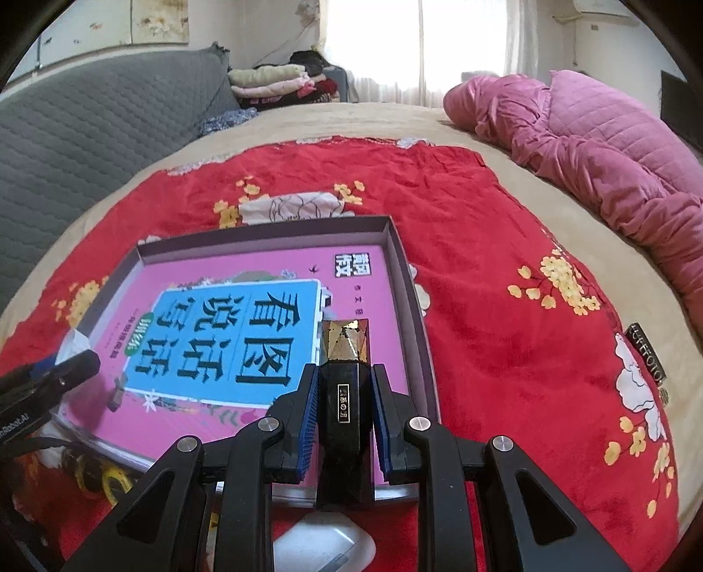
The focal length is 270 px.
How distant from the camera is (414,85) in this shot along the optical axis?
1891mm

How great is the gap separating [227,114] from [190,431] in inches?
61.63

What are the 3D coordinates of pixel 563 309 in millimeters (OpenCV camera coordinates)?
(198, 7, 189)

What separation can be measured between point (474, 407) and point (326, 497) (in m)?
0.106

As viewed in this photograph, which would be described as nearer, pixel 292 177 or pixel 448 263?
pixel 448 263

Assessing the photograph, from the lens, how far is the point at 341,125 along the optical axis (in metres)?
0.774

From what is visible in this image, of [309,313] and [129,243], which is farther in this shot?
[129,243]

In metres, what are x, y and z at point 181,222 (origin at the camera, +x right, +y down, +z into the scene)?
(-0.235, -0.112, 0.324)

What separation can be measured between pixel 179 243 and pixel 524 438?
13.95 inches

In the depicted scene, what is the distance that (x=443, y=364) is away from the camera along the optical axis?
16.7 cm

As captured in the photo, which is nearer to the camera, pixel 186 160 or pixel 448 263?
pixel 448 263

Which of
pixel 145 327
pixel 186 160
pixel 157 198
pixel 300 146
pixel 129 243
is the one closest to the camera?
pixel 145 327

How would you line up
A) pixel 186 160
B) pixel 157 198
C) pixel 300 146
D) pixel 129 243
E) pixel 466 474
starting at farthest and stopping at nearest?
pixel 186 160
pixel 300 146
pixel 157 198
pixel 129 243
pixel 466 474

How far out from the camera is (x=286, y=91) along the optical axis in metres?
1.319

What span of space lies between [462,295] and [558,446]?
13.9 cm

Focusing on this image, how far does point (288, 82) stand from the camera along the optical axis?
1.278 meters

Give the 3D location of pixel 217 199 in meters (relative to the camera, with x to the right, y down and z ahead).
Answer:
(-0.192, -0.152, 0.350)

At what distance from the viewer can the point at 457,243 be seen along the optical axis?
0.267 meters

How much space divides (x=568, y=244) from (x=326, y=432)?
0.398 meters

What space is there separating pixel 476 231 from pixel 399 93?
258.3cm

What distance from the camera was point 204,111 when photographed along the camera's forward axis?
102.1cm

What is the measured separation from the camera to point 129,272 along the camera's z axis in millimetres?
241

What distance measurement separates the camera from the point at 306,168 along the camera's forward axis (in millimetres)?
417
